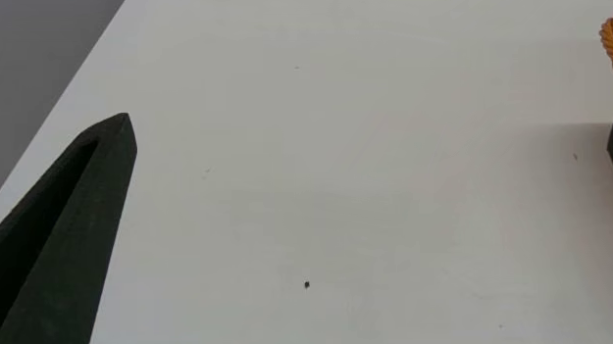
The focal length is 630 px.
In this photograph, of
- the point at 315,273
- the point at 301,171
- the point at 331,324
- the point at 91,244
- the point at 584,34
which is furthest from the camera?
the point at 584,34

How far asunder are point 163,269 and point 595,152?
307mm

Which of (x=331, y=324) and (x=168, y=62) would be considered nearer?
(x=331, y=324)

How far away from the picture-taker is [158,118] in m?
0.50

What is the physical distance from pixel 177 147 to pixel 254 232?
10.8 cm

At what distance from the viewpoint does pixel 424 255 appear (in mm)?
379

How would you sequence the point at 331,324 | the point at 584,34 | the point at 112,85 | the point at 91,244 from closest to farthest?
1. the point at 91,244
2. the point at 331,324
3. the point at 112,85
4. the point at 584,34

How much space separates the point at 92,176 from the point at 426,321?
27.3cm

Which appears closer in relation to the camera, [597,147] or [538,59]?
[597,147]

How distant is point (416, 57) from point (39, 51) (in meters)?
0.52

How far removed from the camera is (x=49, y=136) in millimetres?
483

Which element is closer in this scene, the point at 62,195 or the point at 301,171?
the point at 62,195

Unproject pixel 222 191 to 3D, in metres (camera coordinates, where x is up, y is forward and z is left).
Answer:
(-0.013, 0.430, 0.056)

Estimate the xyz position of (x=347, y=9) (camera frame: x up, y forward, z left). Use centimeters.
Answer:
(16.2, 62.5, -4.1)

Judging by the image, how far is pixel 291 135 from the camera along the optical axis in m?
0.47

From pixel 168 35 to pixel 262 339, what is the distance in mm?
352

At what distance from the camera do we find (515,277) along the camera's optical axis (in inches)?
14.27

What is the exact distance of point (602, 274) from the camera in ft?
1.19

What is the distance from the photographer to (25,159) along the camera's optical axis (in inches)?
18.30

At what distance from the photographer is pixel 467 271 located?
36.8 centimetres

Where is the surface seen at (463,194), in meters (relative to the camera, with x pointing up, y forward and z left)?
(-0.015, 0.418, -0.105)

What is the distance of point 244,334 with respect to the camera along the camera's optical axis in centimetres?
34.4

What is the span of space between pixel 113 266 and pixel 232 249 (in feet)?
0.23
